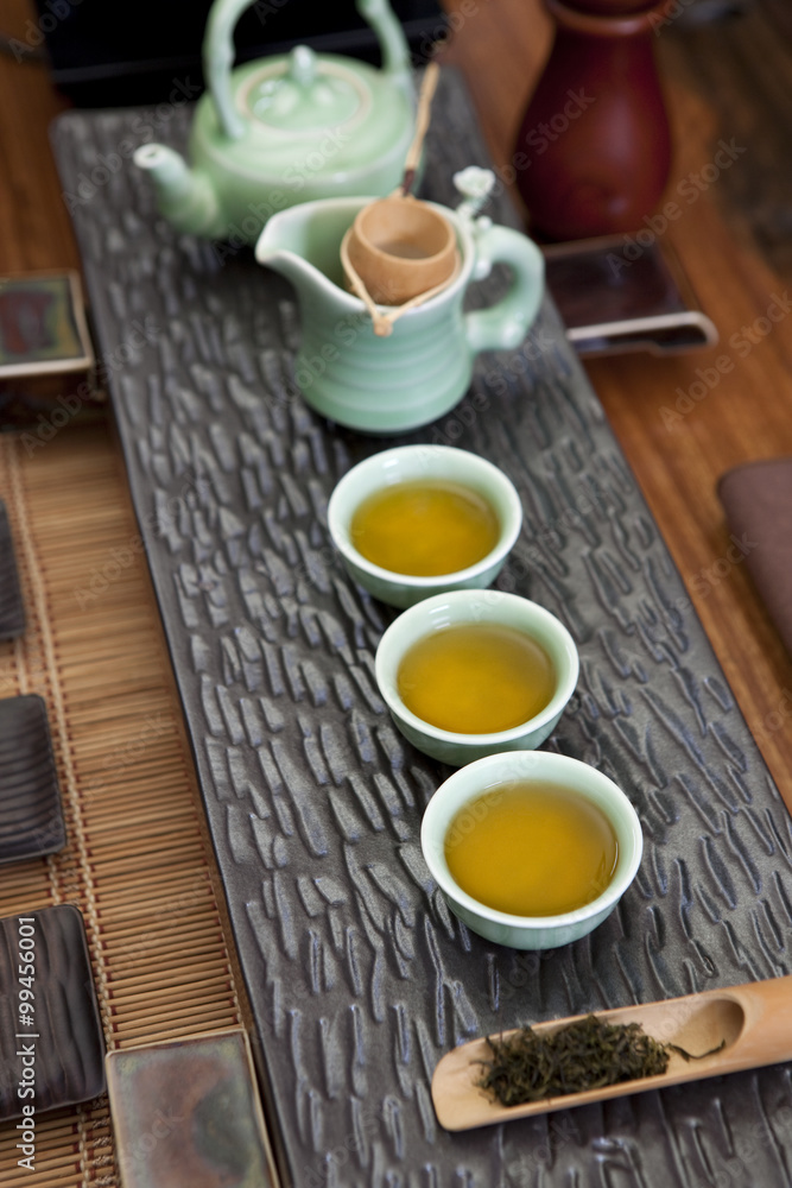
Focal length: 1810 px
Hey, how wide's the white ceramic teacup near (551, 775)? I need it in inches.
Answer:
Around 2.6 in, I'd say.
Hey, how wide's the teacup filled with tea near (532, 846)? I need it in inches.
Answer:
Around 2.6 in, I'd say.
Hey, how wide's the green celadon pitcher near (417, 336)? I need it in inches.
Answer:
Around 3.8 in, I'd say.
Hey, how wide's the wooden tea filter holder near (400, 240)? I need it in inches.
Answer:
Around 1.7 in, I'd say.
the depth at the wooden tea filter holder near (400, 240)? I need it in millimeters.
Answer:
About 737 mm from the camera.
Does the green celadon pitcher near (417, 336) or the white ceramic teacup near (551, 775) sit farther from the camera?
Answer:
The green celadon pitcher lies farther out.
